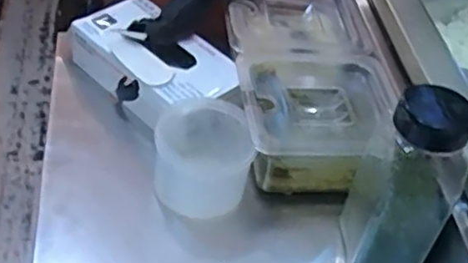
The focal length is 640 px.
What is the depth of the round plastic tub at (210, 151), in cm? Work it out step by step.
Edge pixels: (204, 97), (204, 220)
True size ≈ 13.3 cm
Apparent size = 220 - 97 = 123 px
Distance from the camera = focal length · true size / apparent size = 640 · 13.3 / 123 = 69.2 cm
